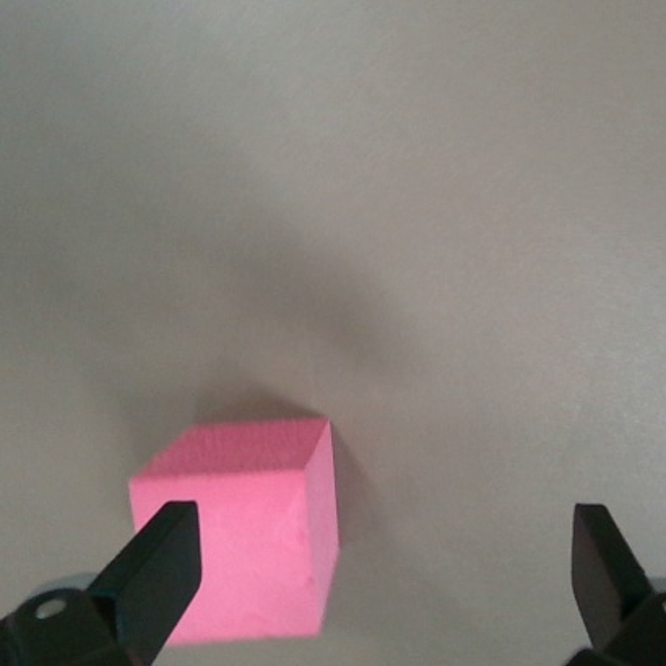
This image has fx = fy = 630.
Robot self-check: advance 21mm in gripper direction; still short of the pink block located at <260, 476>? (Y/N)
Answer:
Y.
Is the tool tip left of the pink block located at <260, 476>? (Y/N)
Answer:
N.
